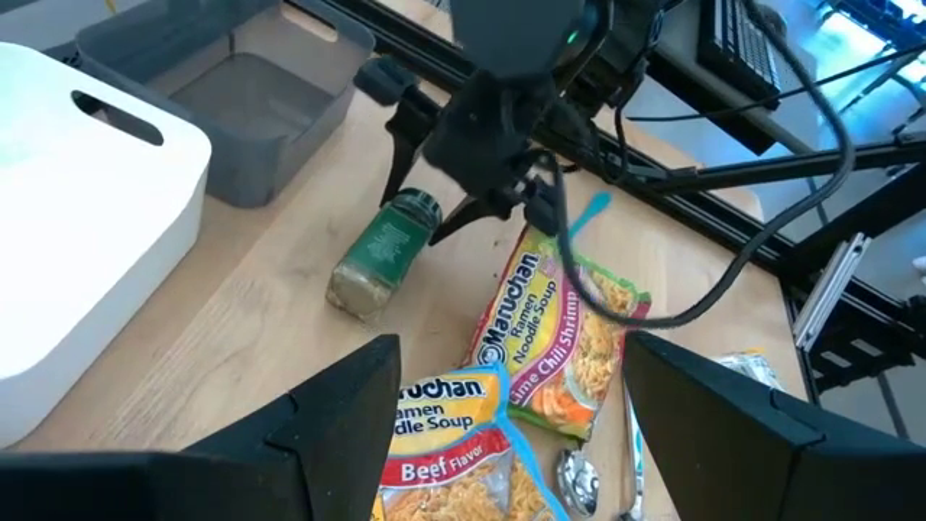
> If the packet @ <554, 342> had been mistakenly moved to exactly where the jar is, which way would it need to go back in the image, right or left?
right
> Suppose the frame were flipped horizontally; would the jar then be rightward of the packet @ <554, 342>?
yes
